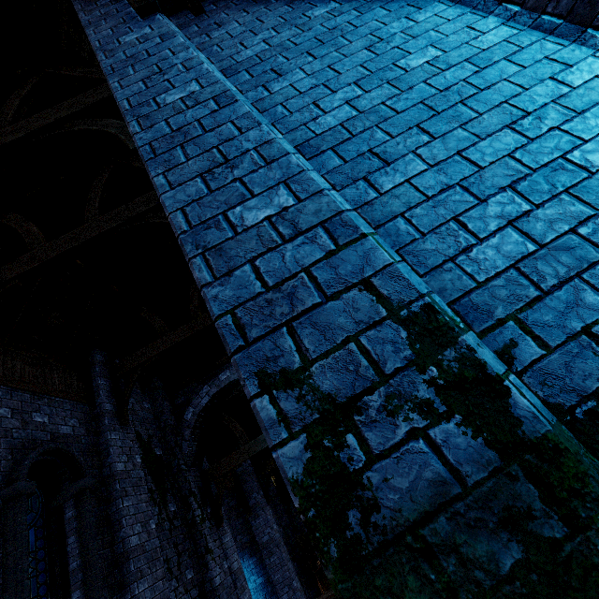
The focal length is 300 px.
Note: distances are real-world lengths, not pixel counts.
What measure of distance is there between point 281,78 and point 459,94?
1497 mm

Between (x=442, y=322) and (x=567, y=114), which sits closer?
(x=442, y=322)

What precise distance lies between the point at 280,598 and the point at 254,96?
1682 cm

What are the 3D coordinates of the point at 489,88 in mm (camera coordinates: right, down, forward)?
(1346, -1499, 2127)

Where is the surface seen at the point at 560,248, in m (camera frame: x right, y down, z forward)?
(1.27, -0.25, 1.46)

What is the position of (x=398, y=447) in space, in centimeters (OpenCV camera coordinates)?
(31, 46, 93)

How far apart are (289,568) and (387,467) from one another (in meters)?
15.9

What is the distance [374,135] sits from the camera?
2.09 metres

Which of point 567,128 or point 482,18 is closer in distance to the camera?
point 567,128

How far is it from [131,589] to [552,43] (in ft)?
30.9

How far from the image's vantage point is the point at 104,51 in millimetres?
2898

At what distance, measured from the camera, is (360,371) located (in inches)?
41.6

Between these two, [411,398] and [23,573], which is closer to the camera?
[411,398]

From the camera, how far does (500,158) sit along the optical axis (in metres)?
1.80

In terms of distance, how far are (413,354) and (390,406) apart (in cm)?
20

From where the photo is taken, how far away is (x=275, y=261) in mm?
1349

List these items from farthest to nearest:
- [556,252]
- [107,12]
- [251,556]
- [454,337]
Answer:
[251,556] > [107,12] > [556,252] > [454,337]

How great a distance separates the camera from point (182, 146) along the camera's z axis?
1.91m

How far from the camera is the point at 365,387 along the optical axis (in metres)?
1.03

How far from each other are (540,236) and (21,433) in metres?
7.82

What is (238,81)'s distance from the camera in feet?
9.10

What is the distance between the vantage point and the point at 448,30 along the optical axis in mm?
2586

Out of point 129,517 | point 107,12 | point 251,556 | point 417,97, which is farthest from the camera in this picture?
point 251,556
